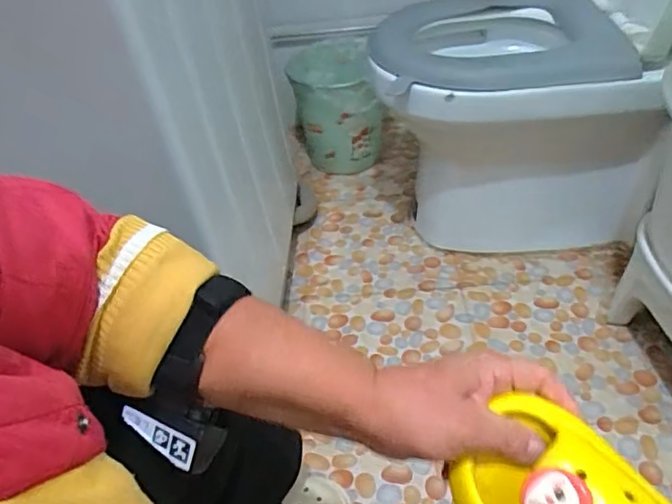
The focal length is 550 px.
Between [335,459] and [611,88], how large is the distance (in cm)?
69.6

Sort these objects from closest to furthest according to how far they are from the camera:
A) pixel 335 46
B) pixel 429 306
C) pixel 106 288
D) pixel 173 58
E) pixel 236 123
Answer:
1. pixel 106 288
2. pixel 173 58
3. pixel 236 123
4. pixel 429 306
5. pixel 335 46

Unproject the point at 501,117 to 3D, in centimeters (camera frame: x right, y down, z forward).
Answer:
(25.6, -20.8, 84.2)

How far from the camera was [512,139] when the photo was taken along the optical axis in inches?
34.39

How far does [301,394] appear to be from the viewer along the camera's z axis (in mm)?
340

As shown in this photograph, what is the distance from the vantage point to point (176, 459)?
36.1cm

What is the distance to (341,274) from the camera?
108.8 cm

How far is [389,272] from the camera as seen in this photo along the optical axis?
42.64 inches

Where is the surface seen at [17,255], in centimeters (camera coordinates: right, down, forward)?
(-15.6, 0.2, 27.6)

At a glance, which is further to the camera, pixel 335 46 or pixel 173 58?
pixel 335 46

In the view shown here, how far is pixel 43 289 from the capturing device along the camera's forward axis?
0.933 ft

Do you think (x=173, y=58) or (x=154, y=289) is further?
(x=173, y=58)

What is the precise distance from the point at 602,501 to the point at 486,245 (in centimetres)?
86.6

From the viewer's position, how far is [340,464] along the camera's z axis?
80.1 centimetres

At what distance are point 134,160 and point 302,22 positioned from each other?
808mm

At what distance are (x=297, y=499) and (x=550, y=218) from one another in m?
0.687

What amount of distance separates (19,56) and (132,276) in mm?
319

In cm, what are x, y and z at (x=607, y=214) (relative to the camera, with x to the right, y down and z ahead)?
(50.3, -7.0, 100.4)

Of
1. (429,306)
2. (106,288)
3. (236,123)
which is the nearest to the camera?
(106,288)

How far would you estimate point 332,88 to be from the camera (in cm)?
113.6

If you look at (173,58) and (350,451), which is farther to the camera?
(350,451)

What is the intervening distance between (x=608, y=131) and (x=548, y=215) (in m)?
0.231

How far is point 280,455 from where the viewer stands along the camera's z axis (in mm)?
666
